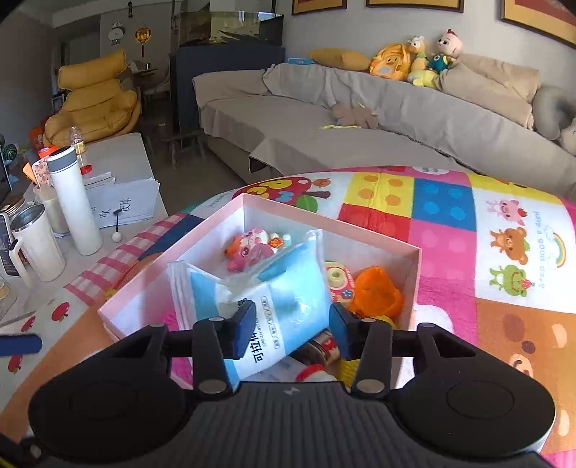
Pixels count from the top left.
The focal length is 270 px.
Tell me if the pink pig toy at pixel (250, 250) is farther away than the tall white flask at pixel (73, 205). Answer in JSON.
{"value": false}
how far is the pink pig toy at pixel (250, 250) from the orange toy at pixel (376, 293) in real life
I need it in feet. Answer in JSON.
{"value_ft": 0.4}
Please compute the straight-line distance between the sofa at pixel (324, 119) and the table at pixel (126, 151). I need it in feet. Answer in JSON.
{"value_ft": 3.2}
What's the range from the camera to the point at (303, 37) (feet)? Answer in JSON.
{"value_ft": 5.9}
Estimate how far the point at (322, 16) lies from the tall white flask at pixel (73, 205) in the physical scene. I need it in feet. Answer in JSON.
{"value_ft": 7.1}
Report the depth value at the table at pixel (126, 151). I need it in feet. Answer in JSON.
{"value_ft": 3.1}
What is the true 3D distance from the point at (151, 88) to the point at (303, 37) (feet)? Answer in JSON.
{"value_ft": 8.8}
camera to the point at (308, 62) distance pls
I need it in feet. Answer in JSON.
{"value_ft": 5.4}
